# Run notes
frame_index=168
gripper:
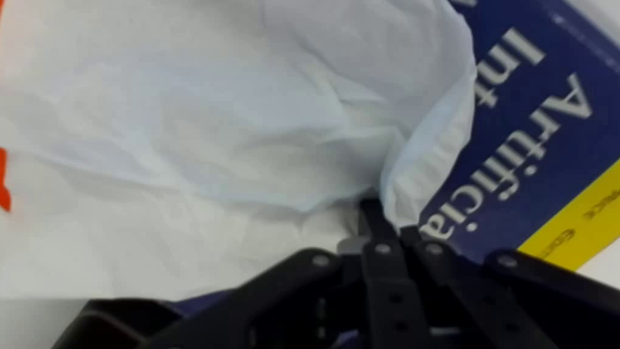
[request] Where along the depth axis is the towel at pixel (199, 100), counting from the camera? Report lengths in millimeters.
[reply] Estimated at 156 millimeters.
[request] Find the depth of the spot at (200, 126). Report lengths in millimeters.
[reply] It's about 160 millimeters away.
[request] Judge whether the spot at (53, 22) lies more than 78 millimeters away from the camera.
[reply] yes
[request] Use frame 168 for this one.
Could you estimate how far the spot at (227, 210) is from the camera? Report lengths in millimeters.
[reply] I'd say 170 millimeters.
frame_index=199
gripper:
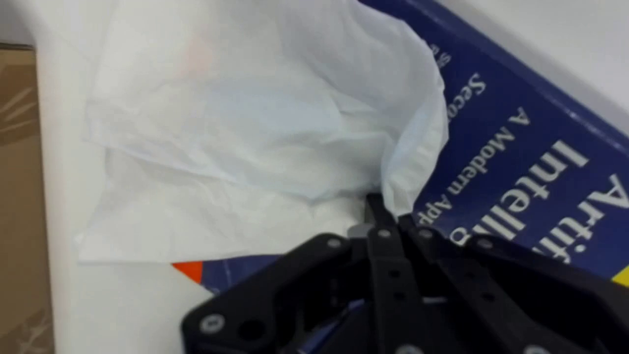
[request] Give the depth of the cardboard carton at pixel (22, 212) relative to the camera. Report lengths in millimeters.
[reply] About 246 millimeters from the camera.
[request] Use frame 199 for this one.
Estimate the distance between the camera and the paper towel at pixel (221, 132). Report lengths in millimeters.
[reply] Roughly 173 millimeters.
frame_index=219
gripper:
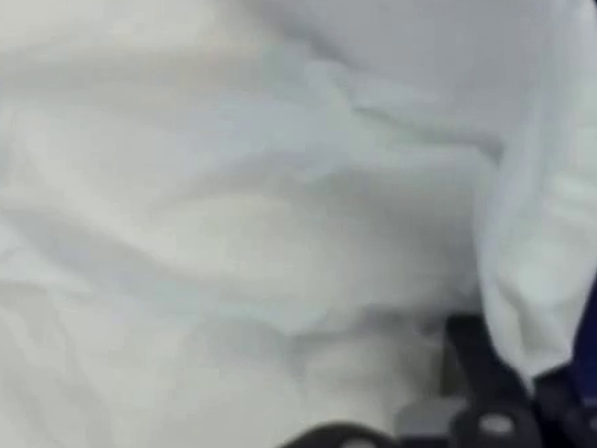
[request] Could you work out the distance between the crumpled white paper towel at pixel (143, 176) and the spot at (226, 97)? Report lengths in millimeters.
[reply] Best guess: 20 millimeters.
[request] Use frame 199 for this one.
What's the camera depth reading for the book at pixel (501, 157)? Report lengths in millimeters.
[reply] Its depth is about 152 millimeters.
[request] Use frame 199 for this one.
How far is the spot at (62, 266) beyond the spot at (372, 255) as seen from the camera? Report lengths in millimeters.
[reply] The spot at (62, 266) sits 168 millimeters further back.
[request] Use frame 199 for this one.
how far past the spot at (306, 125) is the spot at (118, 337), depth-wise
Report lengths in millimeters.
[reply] Depth difference is 123 millimeters.
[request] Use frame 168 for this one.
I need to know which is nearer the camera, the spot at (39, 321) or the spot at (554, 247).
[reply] The closer one is the spot at (554, 247).
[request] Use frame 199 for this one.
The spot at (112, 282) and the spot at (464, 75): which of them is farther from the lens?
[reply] The more distant is the spot at (112, 282).
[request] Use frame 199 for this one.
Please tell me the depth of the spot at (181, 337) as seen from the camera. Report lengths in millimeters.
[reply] Roughly 79 millimeters from the viewpoint.
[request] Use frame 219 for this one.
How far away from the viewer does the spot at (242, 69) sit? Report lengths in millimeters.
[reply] About 173 millimeters from the camera.
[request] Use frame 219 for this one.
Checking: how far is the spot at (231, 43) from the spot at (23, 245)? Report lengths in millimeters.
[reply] Somewhere around 52 millimeters.
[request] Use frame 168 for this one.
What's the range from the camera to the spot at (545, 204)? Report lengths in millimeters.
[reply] The depth is 161 millimeters.
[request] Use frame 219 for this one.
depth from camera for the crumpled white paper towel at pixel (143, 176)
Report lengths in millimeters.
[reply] It's roughly 175 millimeters from the lens.
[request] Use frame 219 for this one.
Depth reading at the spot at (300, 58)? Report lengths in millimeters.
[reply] 170 millimeters or so.
